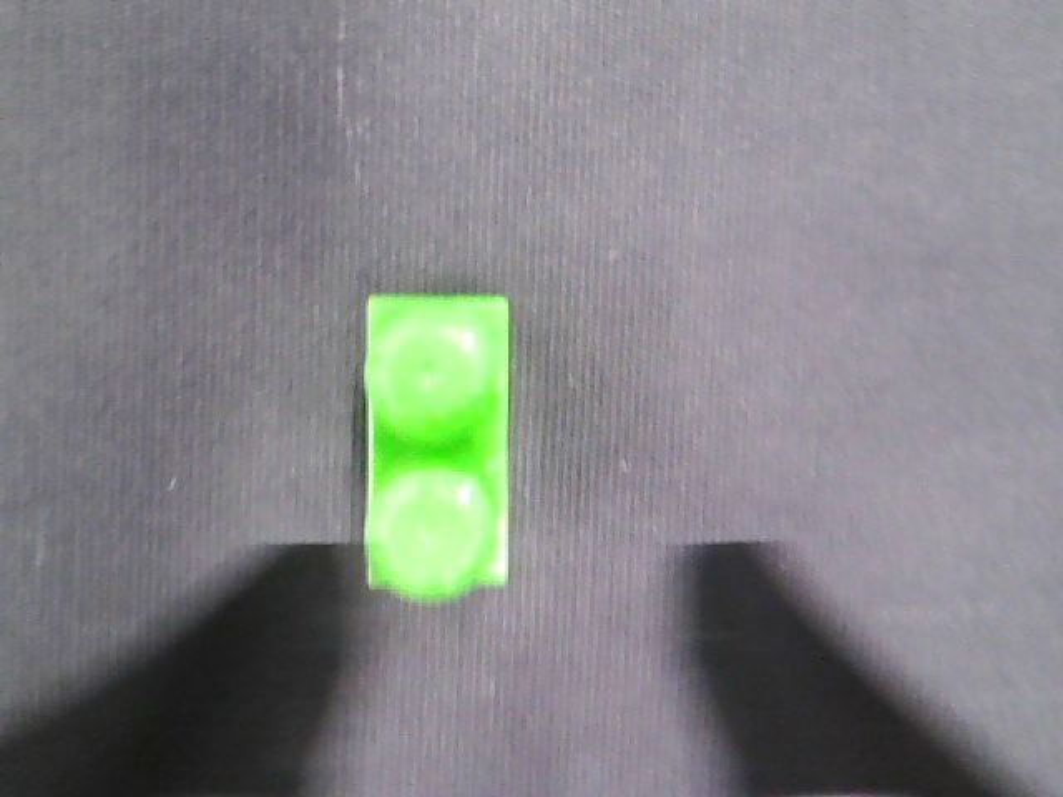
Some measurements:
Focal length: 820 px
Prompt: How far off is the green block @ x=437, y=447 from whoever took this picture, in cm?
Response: I'd say 18.1 centimeters.

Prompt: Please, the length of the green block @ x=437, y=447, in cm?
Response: 6.4 centimeters or so.

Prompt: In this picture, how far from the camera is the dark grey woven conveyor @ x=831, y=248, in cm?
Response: The depth is 20.8 centimeters.

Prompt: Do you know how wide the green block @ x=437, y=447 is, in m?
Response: 0.030 meters wide.

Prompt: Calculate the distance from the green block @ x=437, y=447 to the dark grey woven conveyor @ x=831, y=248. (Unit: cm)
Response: 11.1 centimeters or so.

